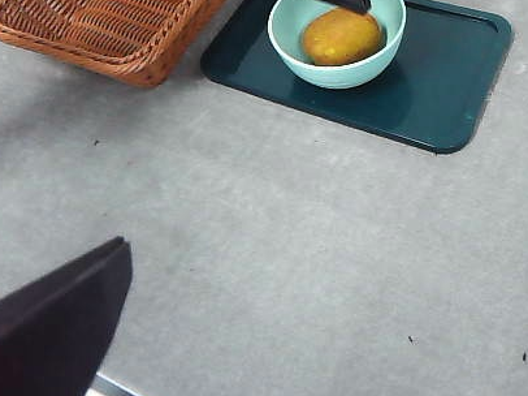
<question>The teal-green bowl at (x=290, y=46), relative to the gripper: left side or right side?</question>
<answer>left</answer>
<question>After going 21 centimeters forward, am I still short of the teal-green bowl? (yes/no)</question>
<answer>yes</answer>
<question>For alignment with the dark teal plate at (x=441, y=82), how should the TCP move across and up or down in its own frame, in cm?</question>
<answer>right 8.5 centimeters, down 9.1 centimeters</answer>
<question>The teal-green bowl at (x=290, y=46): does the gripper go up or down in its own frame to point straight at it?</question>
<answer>down</answer>
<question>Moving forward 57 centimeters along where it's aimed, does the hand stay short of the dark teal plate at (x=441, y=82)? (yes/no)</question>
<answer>no</answer>
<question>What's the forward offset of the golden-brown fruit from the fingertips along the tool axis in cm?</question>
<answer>39.0 centimeters</answer>
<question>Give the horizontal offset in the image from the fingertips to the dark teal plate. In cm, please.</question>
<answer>right 8.5 centimeters</answer>
